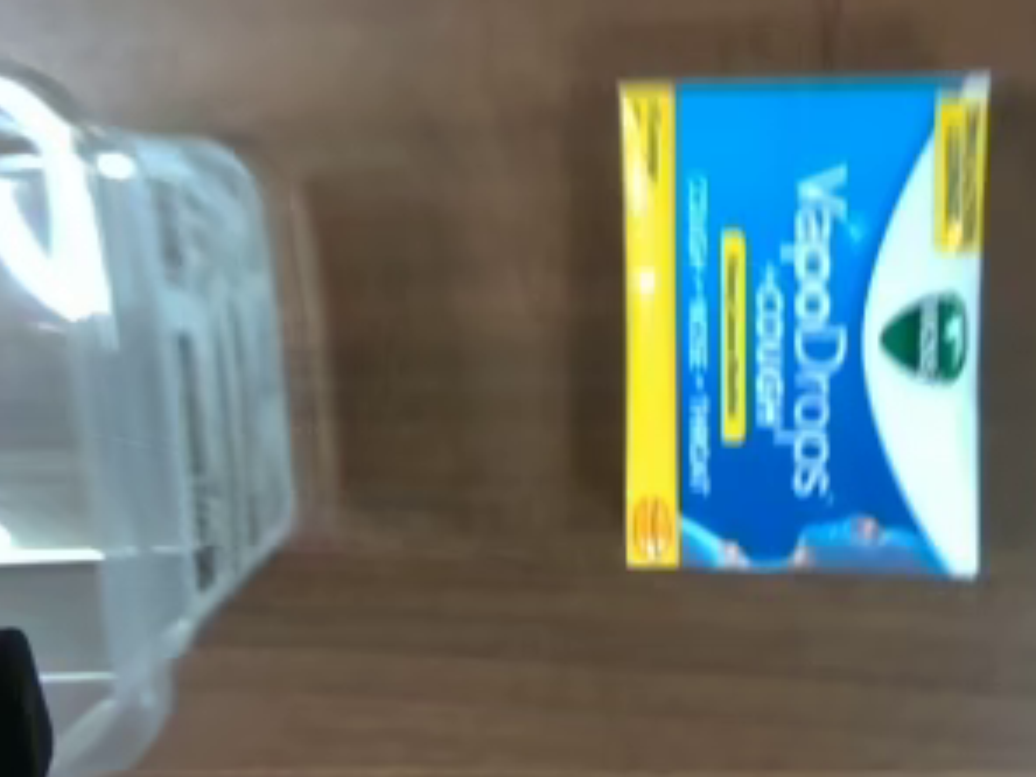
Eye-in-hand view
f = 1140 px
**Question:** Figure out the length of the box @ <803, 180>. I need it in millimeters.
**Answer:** approximately 109 mm

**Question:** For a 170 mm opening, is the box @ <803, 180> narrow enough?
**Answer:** yes

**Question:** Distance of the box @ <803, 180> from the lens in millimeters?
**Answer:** approximately 248 mm

